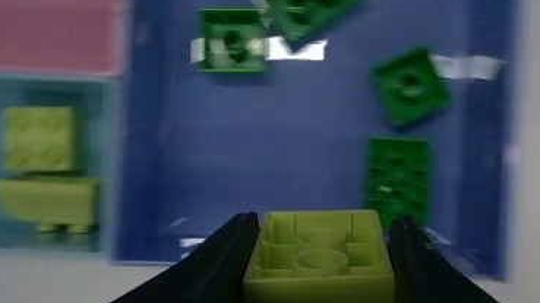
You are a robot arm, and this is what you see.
Loading items starting from the right side of the image, is the green lego at (321, 272) loaded before or after the green brick at (41, 144)? Answer: before
Suppose I rotate this shot 90° clockwise to make it portrait. Will the green lego at (321, 272) sit lower or higher in the frame than the green brick at (41, 144)? Answer: lower
Subtracting the camera distance of the green brick at (41, 144) from that of the green lego at (321, 272), is the result positive or negative? Answer: negative
For the green brick at (41, 144) and the green lego at (321, 272) to be equally far from the camera by moving only the green brick at (41, 144), should the green brick at (41, 144) go away from the camera or toward the camera? Answer: toward the camera
